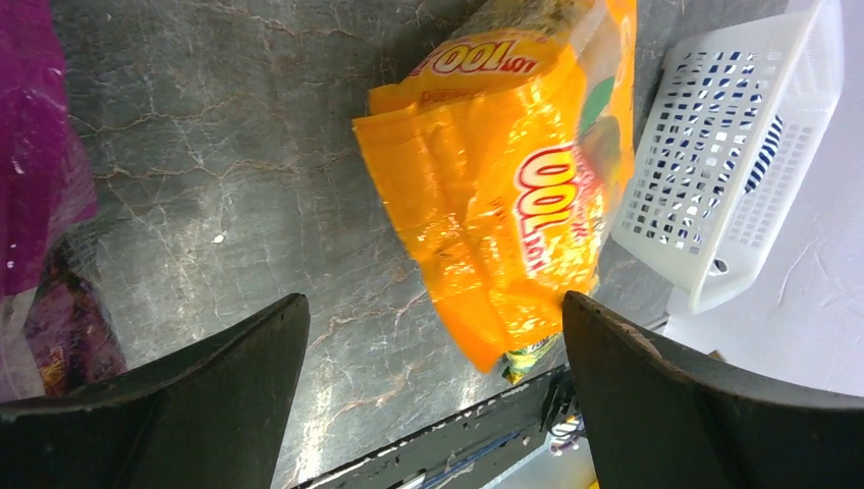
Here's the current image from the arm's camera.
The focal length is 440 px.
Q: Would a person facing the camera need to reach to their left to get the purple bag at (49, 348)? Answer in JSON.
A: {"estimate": "no"}
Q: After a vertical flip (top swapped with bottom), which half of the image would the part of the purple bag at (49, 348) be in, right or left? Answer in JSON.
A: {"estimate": "left"}
